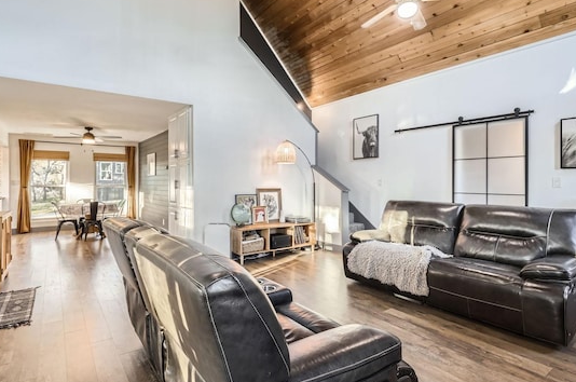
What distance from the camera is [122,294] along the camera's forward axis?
11.1ft

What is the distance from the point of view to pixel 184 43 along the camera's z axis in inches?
177

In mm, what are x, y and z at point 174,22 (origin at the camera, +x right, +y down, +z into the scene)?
(-1668, -2466, 4403)

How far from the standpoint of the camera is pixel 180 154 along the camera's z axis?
5010 millimetres

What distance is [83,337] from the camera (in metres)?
2.45

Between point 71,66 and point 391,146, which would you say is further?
point 391,146

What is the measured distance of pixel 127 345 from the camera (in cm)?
234

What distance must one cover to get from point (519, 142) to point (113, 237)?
4956 mm

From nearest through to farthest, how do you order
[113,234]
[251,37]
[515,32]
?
[113,234] → [515,32] → [251,37]

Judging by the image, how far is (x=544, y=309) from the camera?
2.43 metres

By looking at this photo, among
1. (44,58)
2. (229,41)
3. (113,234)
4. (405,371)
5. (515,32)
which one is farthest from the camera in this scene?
(229,41)

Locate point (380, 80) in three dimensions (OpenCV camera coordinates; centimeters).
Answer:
(164, -200, 571)

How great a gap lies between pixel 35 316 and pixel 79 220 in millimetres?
4550

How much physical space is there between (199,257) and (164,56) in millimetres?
4195

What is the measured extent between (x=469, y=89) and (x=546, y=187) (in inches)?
65.8

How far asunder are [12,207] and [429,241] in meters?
8.95

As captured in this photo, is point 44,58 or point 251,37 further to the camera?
point 251,37

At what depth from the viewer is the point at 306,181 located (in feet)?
19.8

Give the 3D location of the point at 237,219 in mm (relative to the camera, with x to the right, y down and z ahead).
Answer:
(-795, 439, 4887)

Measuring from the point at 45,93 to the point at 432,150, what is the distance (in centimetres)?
565

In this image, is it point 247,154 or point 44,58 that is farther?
point 247,154

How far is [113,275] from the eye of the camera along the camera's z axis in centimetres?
398

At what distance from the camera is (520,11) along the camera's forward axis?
3.87m
